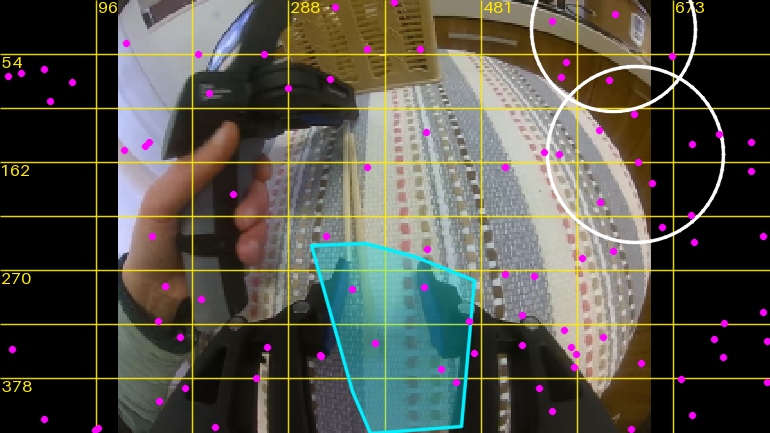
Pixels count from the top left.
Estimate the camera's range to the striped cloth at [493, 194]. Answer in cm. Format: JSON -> {"estimate_cm": 15.1}
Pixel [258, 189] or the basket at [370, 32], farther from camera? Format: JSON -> {"estimate": "basket at [370, 32]"}
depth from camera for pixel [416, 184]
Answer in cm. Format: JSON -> {"estimate_cm": 16.9}
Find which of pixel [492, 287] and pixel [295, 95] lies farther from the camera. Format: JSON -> {"estimate": "pixel [492, 287]"}
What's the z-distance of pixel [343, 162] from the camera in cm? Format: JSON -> {"estimate_cm": 19.5}
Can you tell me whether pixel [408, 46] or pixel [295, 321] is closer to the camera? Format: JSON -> {"estimate": "pixel [295, 321]"}
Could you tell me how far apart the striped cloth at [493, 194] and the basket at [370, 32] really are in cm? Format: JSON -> {"estimate_cm": 20.7}
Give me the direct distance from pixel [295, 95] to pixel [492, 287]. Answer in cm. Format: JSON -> {"estimate_cm": 15.6}
